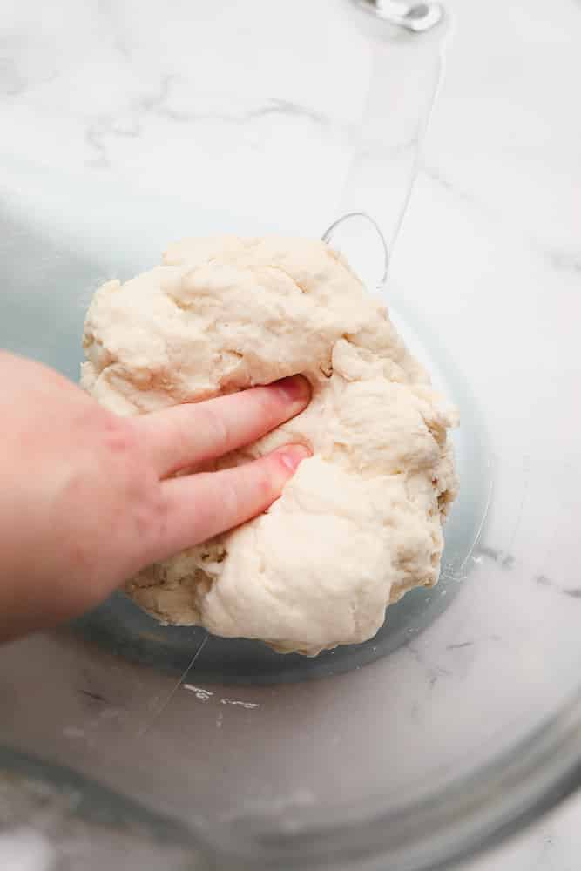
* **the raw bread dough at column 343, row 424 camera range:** 492 mm
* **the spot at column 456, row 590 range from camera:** 562 mm
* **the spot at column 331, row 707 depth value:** 512 mm
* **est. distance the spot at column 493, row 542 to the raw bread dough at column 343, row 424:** 125 mm
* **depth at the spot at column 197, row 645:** 536 mm
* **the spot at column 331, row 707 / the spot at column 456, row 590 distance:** 85 mm
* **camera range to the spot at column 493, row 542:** 581 mm
